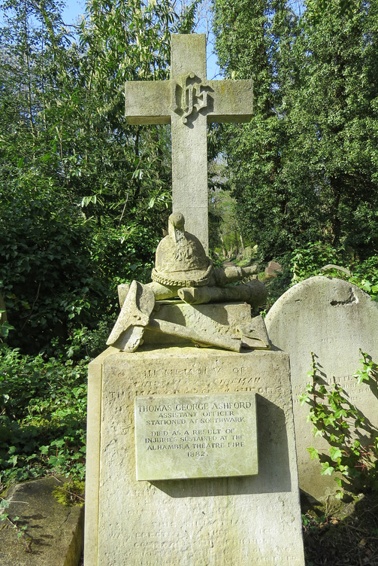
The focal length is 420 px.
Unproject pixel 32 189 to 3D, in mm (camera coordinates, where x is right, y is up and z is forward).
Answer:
(-2145, 1284, 5795)

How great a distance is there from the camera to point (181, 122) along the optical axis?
3.69 meters

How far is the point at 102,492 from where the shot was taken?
2.07 meters

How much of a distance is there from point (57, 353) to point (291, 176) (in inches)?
364

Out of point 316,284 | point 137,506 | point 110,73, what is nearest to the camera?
point 137,506

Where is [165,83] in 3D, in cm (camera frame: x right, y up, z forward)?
(-20, 173, 367)

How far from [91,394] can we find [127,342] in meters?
0.31

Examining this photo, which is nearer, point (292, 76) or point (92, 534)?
point (92, 534)

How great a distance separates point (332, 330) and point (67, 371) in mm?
2618

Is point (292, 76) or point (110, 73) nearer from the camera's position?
point (110, 73)

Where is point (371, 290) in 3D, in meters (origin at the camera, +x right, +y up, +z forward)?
(1.68, -0.07, 3.87)

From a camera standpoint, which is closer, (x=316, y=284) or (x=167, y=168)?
(x=316, y=284)

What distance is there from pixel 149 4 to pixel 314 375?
22.5 feet

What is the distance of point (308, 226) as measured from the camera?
1289 cm

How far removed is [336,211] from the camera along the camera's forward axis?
1255 centimetres

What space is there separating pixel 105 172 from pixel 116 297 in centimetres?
286

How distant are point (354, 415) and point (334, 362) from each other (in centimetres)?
49

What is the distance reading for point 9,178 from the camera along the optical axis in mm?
6341

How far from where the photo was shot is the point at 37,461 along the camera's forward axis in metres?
3.15

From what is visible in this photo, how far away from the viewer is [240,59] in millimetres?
13093

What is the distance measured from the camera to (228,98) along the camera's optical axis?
374cm

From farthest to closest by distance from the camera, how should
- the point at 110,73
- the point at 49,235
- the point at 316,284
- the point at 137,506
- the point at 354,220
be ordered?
1. the point at 354,220
2. the point at 110,73
3. the point at 49,235
4. the point at 316,284
5. the point at 137,506

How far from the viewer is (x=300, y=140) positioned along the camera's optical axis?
37.9 ft
